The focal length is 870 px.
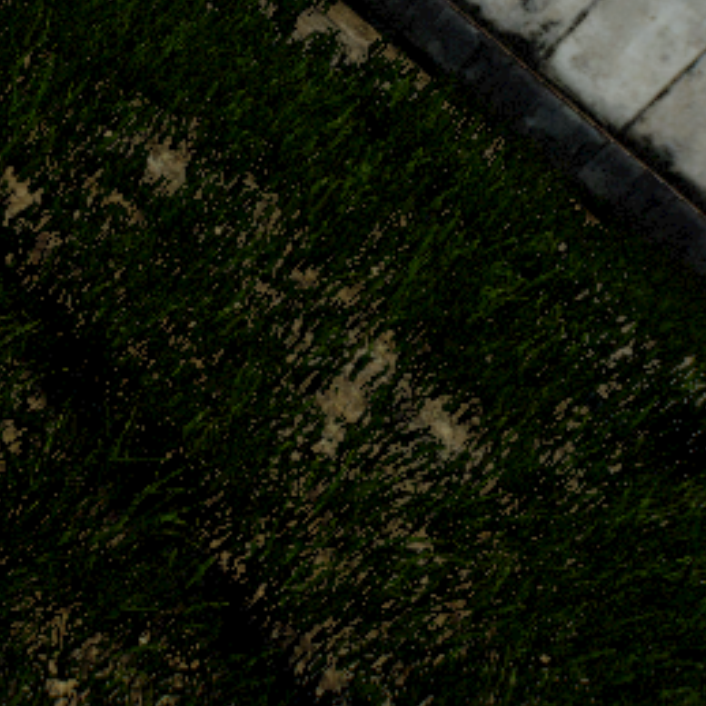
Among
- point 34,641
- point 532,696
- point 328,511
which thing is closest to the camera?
point 34,641

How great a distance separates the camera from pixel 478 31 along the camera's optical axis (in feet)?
32.9

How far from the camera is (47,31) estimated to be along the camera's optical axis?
528 centimetres

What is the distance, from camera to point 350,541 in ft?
14.6

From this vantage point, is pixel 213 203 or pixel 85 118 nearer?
pixel 85 118

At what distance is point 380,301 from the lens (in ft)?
21.1

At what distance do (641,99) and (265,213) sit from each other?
19.1ft

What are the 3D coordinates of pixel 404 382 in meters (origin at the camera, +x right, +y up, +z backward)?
(0.32, -0.16, -5.97)

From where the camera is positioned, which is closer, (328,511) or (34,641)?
(34,641)

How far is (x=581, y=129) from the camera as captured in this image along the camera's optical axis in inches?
403

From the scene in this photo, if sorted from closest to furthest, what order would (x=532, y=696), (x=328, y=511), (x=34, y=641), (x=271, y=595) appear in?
(x=34, y=641) < (x=271, y=595) < (x=532, y=696) < (x=328, y=511)

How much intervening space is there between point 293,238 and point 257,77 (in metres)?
1.94

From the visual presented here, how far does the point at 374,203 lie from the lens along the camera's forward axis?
21.4 ft

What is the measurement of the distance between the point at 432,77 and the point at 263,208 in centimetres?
481

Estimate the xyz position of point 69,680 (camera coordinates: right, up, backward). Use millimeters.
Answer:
(-1076, -1202, -3346)

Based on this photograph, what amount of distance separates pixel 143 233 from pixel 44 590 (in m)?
2.42

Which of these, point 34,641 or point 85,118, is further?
point 85,118

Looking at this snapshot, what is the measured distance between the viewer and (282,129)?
22.2ft

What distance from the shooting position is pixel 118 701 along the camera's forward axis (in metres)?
3.24

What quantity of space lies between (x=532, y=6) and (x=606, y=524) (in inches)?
246

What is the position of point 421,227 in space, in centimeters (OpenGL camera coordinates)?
(50, 100, -673)

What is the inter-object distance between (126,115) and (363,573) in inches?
126

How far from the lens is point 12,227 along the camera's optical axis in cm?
425
